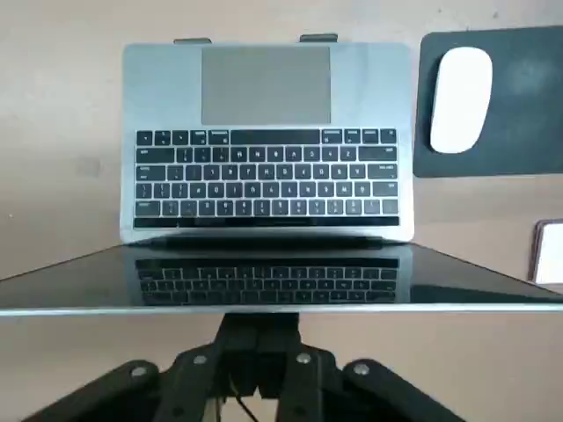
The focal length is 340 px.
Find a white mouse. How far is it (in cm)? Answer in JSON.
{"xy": [464, 83], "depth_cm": 36.5}
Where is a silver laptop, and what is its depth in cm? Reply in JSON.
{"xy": [270, 141], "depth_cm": 35.5}
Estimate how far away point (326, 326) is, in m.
0.490
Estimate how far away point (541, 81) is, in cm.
38.4
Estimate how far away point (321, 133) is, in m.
0.355
